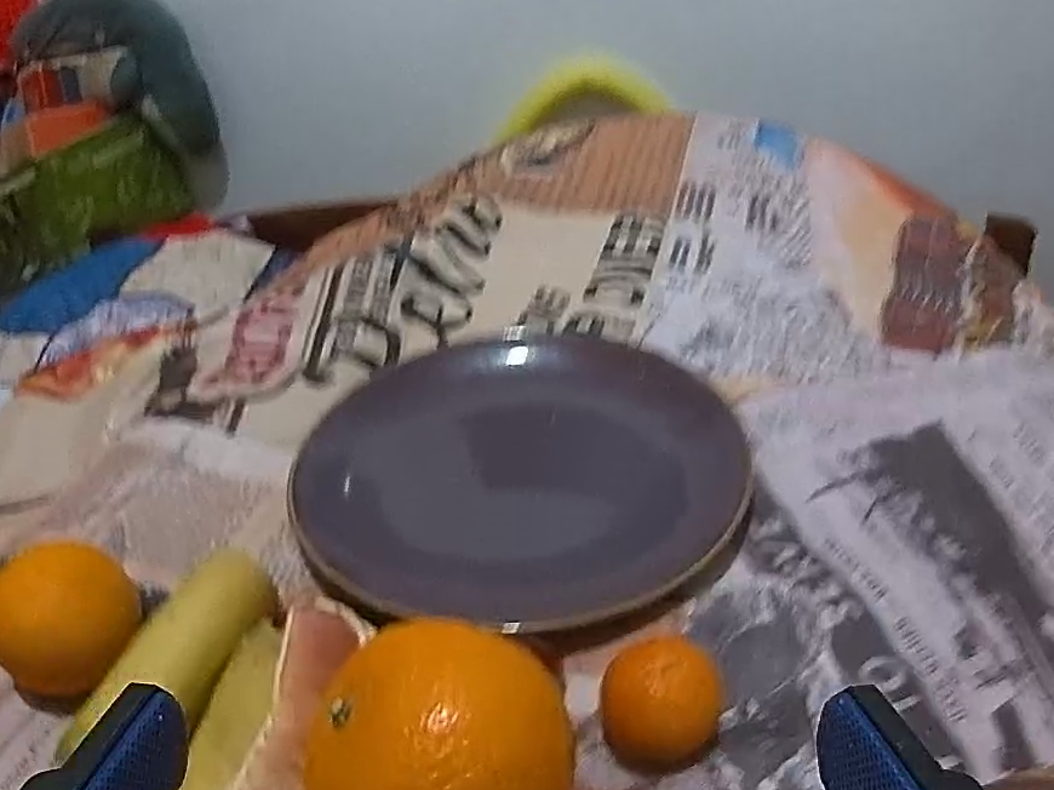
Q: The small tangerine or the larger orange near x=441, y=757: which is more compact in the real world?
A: the small tangerine
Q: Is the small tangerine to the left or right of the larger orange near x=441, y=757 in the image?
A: right
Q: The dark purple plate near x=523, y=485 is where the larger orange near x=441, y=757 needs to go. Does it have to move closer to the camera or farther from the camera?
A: farther
